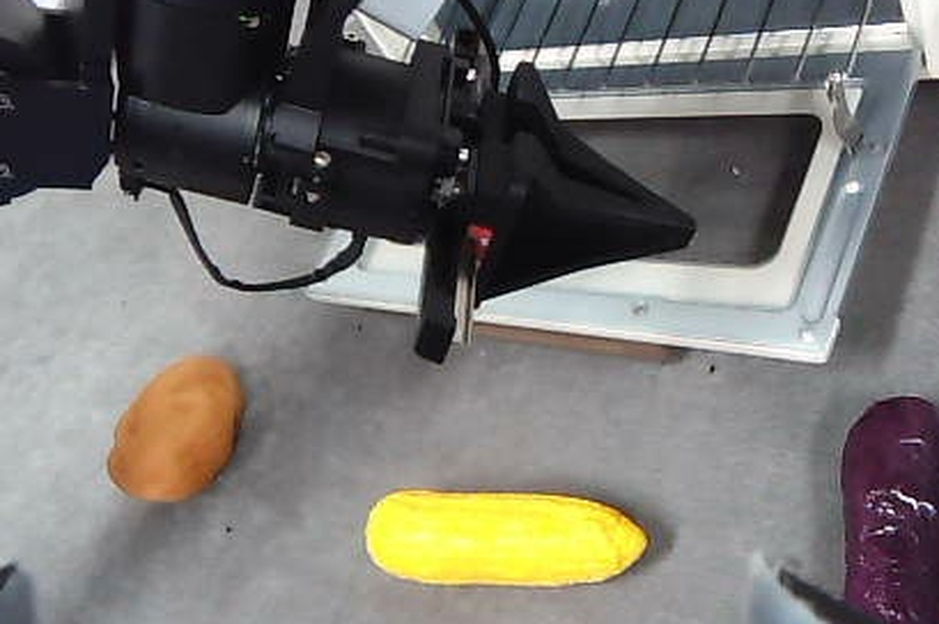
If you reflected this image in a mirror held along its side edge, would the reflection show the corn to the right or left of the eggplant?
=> right
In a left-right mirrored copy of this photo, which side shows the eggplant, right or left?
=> left
